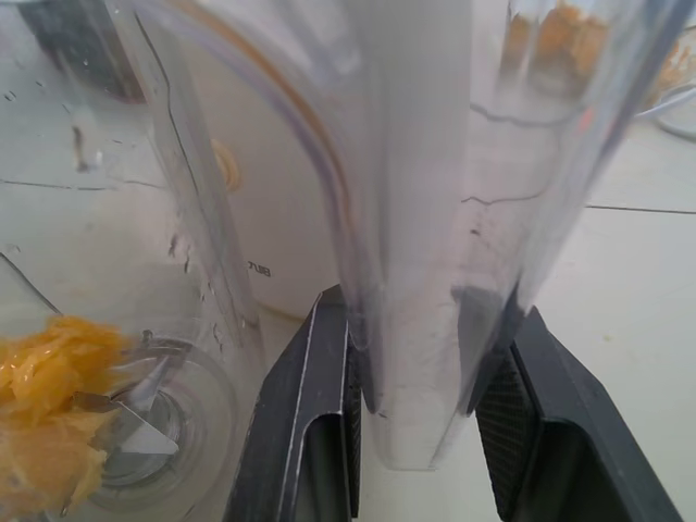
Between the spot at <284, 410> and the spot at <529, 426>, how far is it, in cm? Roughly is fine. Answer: 3 cm.
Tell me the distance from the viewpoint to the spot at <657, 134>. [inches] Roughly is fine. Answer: 12 in.
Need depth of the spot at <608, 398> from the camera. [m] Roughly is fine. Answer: 0.06 m.
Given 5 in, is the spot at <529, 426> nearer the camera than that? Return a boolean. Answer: True
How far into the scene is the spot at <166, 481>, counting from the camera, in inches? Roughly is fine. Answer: 5 in.
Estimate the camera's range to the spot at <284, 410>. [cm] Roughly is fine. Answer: 6 cm.
